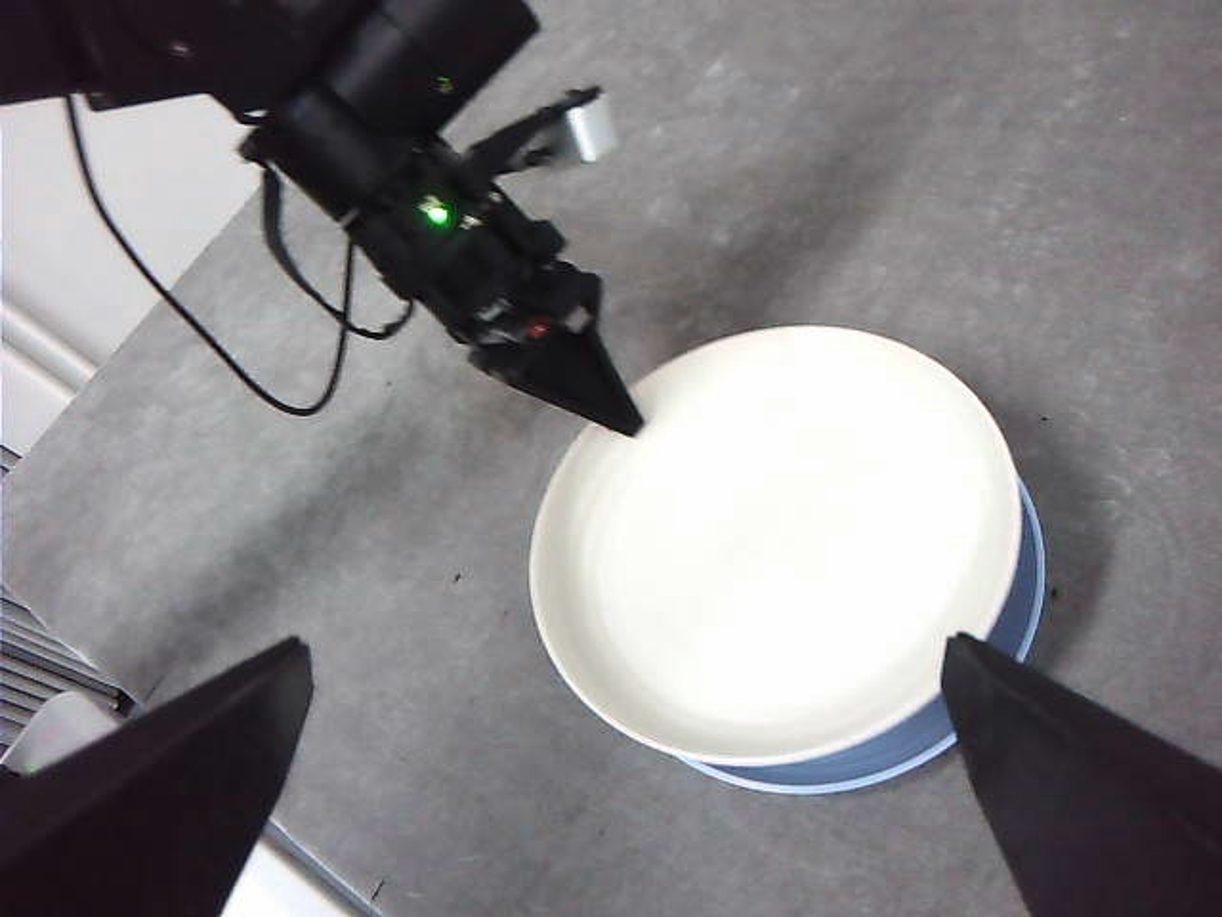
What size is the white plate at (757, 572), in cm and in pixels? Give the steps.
True size ≈ 20.2 cm
Edge pixels: (552, 658), (999, 435)
Size in pixels = √((999 - 552)² + (658 - 435)²) = 500 px
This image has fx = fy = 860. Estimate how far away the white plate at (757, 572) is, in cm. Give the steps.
Distance from the camera = focal length × true size / size in pixels = 860 × 20.2 / 500 = 34.7 cm
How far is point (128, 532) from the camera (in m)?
0.620
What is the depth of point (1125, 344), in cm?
40.6
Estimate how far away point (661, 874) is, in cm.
35.9
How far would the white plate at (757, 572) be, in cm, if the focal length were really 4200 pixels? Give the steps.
Distance from the camera = focal length × true size / size in pixels = 4200 × 20.2 / 500 = 169.7 cm
